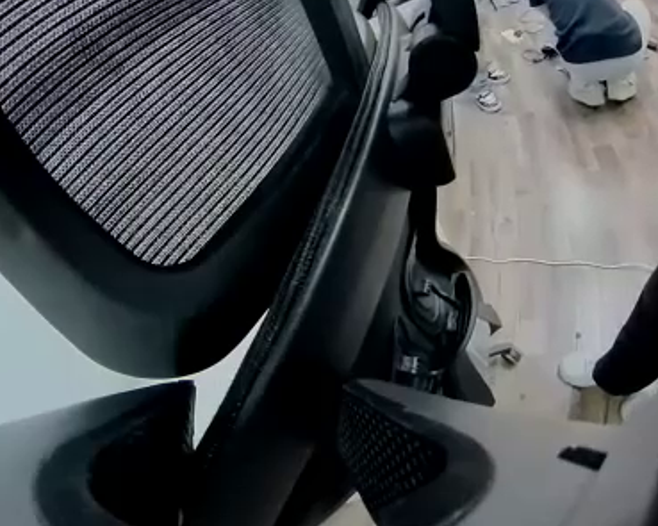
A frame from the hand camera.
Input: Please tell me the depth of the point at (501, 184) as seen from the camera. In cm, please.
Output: 117.7 cm
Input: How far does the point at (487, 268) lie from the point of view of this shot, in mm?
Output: 1085 mm
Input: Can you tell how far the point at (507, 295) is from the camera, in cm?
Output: 100.9 cm
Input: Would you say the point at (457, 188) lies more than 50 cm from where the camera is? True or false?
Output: true
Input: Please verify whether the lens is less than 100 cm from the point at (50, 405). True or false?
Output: true
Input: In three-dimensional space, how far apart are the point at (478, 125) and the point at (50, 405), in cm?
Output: 215.8 cm
